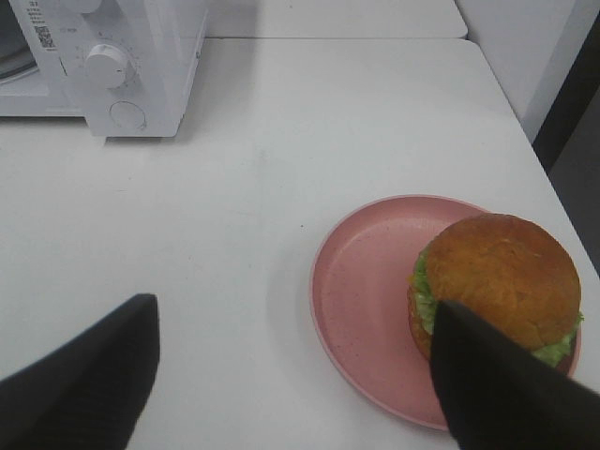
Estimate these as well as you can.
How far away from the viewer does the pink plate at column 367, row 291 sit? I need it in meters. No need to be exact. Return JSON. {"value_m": 0.40}
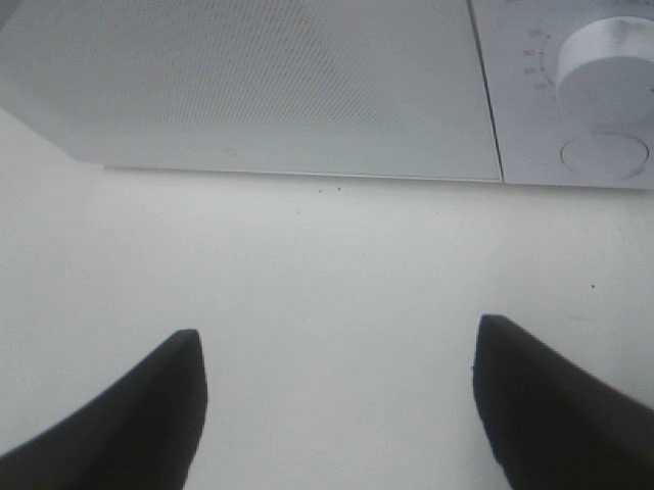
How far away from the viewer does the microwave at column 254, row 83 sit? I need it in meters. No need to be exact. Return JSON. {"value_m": 0.25}
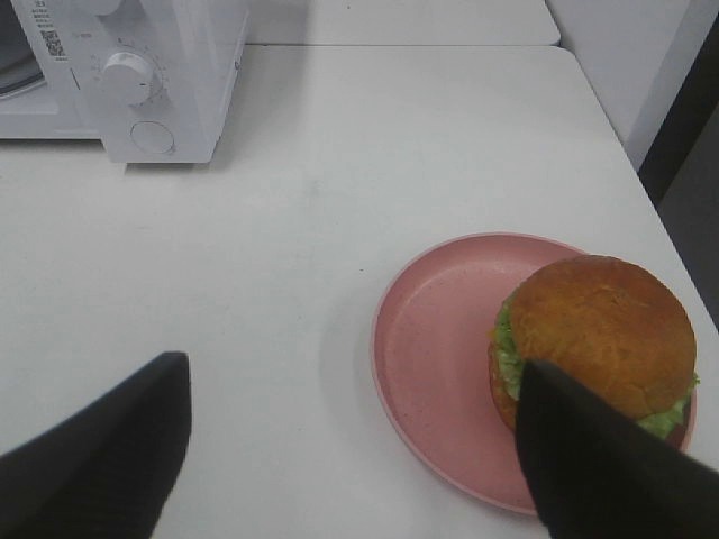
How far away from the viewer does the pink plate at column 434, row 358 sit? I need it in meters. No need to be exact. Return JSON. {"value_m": 0.39}
